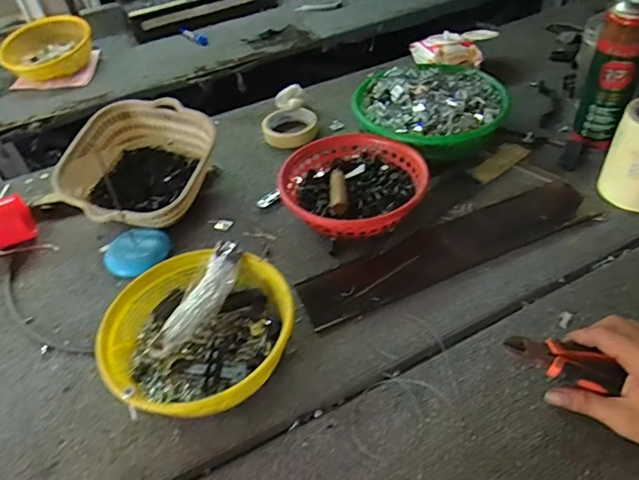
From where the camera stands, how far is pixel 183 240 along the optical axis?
2.277 ft

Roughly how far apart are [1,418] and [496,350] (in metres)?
0.523

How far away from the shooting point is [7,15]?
1599 mm

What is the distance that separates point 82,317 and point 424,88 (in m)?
0.586

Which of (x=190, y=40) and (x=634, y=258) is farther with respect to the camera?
(x=190, y=40)

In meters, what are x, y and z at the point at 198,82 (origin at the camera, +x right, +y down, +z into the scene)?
(-0.340, -0.442, 1.397)

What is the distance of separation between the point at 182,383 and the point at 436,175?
1.557ft

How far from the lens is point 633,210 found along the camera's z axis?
66.9 cm

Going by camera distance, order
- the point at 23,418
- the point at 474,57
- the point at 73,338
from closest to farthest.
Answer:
the point at 23,418 < the point at 73,338 < the point at 474,57

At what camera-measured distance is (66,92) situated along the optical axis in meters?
1.408

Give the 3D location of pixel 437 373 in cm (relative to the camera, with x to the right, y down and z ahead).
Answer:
(12.2, 13.8, 51.4)

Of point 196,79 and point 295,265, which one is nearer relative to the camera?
point 295,265

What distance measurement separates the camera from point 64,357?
566mm

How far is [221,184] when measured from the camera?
2.627 ft

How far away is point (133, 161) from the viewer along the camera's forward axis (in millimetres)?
776

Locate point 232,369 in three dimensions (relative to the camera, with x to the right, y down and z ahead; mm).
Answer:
(-87, 130, 498)

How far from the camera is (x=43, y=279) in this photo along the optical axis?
2.181ft

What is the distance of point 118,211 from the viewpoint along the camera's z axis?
637 millimetres

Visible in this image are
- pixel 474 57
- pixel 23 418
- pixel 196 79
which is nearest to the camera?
pixel 23 418

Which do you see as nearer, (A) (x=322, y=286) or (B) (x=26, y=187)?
(A) (x=322, y=286)

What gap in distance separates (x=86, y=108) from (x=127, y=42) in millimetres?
405

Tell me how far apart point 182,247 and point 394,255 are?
290mm

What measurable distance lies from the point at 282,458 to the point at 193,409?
0.318 ft
